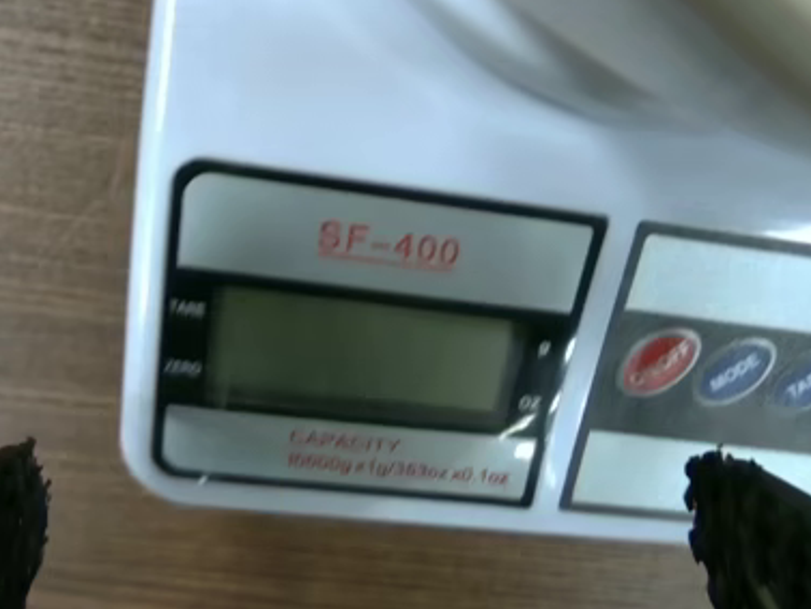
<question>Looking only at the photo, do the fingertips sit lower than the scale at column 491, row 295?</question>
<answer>yes</answer>
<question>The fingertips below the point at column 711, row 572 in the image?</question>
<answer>no</answer>
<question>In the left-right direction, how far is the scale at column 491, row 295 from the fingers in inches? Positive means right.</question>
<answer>+0.7</answer>
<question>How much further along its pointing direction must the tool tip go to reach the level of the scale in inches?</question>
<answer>1.1</answer>
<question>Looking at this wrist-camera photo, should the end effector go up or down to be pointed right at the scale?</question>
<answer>up</answer>
